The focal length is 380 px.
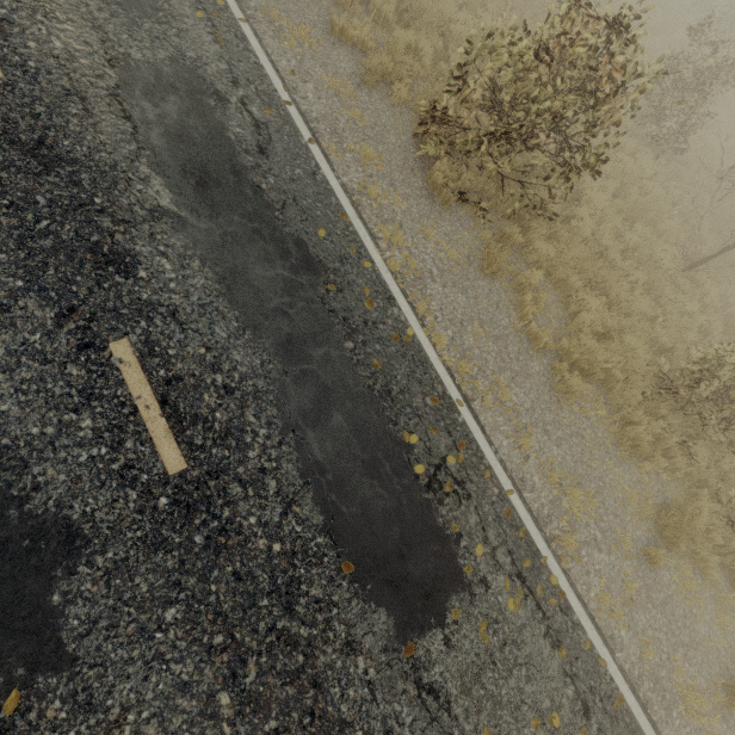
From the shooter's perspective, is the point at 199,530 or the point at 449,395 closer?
the point at 199,530

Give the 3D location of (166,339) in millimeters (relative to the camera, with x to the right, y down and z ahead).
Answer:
(-2197, -310, 4169)

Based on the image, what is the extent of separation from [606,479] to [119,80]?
30.9ft

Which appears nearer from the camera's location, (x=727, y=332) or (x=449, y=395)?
(x=449, y=395)

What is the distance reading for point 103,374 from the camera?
3829 millimetres

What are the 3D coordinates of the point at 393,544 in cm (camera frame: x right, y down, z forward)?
(30, 206, 447)

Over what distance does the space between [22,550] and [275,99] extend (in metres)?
6.65

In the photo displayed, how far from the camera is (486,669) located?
445cm

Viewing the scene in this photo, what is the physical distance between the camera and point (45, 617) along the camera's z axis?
314 centimetres

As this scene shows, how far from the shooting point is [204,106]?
5412 mm

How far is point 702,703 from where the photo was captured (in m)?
5.73

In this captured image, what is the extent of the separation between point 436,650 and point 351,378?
3.23 m

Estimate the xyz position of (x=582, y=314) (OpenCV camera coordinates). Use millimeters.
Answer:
(4014, -995, 7107)

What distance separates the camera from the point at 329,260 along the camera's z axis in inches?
215

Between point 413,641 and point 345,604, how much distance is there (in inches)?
35.5

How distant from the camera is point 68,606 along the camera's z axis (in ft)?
10.5

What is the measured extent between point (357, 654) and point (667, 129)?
15.3m

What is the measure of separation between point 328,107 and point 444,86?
11.1 feet

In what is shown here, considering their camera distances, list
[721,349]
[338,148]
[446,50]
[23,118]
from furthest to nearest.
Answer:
[446,50] → [721,349] → [338,148] → [23,118]

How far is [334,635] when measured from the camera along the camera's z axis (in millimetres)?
3915

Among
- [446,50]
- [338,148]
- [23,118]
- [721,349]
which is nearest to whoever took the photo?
[23,118]

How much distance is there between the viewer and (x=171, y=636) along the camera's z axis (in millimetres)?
3403

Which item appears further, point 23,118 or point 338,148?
point 338,148
